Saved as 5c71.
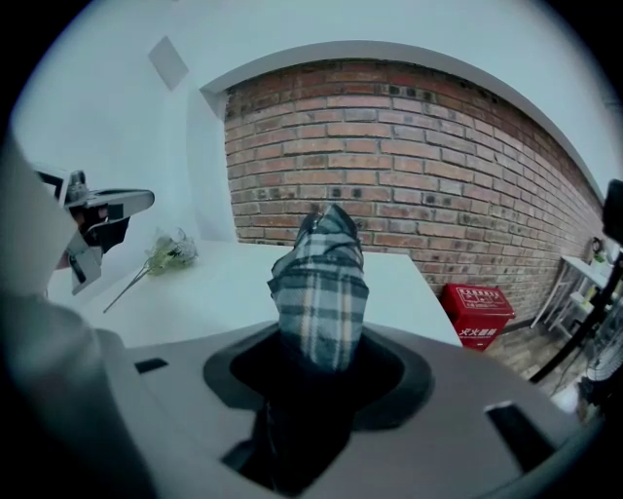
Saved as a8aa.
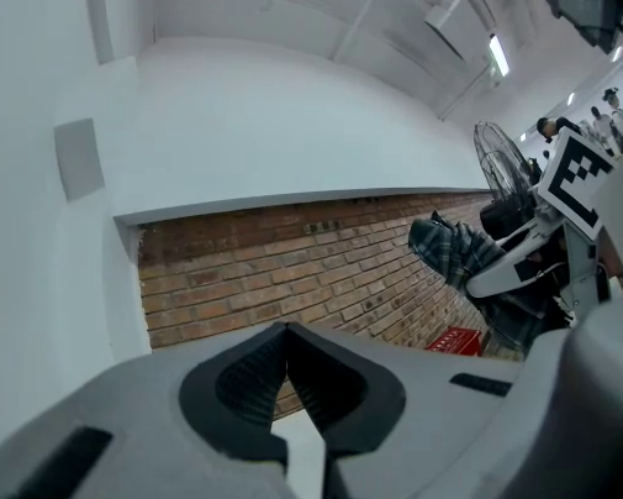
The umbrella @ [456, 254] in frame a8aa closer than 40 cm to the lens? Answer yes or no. yes
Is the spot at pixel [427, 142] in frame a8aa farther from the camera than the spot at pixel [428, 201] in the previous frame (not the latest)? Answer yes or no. yes
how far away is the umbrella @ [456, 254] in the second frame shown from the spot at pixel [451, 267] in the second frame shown 1.8 cm
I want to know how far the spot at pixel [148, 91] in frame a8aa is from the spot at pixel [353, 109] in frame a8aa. 132.8 cm
